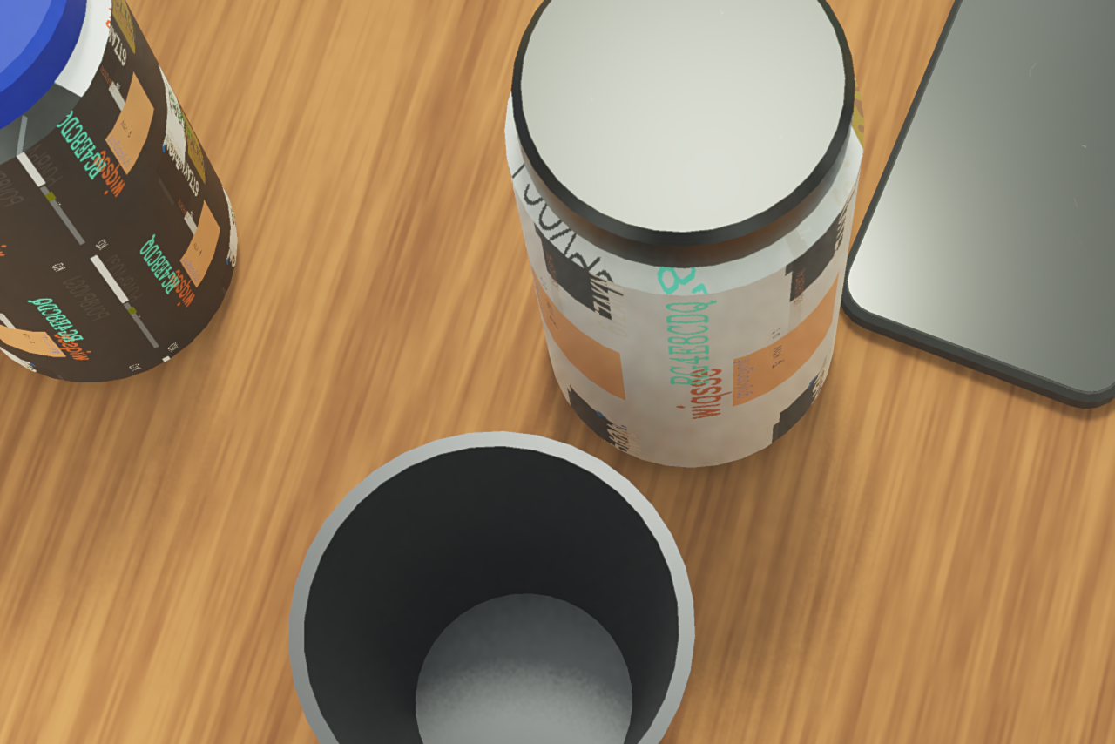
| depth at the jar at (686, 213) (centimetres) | 40.7 |
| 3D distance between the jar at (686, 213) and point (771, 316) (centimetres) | 4.7 |
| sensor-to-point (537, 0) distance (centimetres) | 58.0 |
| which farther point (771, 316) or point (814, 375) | point (814, 375) |
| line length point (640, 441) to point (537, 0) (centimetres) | 12.6 |
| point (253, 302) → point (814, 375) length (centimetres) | 13.9 |
